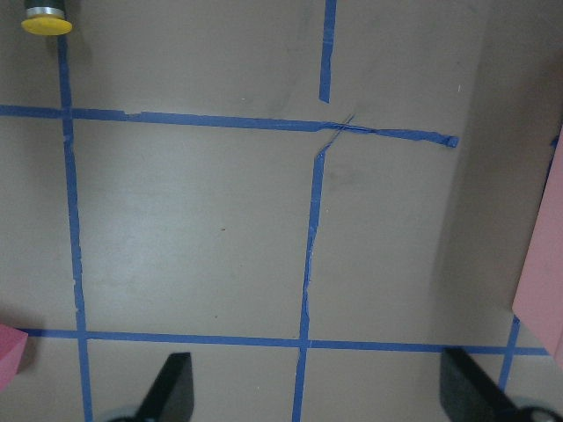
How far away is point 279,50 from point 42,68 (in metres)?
0.219

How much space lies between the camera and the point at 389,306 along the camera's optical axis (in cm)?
44.4

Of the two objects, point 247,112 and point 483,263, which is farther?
point 483,263

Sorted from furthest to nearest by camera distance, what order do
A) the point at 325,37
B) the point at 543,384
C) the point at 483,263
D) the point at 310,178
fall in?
the point at 543,384 → the point at 483,263 → the point at 310,178 → the point at 325,37

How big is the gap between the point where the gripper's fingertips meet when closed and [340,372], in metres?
0.331

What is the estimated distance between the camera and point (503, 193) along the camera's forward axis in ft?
1.361

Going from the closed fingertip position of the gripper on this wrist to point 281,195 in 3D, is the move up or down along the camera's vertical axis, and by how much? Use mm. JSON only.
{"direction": "up", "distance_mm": 75}

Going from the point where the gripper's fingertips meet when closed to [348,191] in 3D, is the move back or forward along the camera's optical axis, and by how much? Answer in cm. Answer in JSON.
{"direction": "forward", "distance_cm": 25.0}

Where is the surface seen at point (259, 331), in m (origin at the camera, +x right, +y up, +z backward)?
(-0.026, -0.131, -0.448)

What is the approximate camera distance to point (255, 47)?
1.229ft

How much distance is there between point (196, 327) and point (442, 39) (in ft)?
1.248

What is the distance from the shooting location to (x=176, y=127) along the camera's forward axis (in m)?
0.391

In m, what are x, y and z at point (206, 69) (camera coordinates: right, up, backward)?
(-0.071, 0.133, -0.378)

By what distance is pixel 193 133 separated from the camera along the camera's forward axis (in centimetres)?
39.3

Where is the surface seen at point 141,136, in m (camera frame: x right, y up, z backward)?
(-0.136, 0.073, -0.393)

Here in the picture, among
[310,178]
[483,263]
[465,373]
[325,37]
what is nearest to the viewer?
[465,373]

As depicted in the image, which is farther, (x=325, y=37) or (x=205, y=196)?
(x=205, y=196)

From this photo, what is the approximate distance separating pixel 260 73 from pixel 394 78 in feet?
0.412

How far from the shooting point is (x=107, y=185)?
40.4 centimetres

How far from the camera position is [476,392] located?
11.7 centimetres

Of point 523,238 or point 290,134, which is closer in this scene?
point 290,134

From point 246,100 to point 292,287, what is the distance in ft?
0.646

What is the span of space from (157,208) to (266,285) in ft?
0.450

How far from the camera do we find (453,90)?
1.272 ft

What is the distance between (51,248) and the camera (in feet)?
1.374

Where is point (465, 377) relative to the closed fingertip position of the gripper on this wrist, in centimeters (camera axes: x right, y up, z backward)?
(4.4, 0.7, 3.6)

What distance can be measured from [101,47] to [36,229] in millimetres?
194
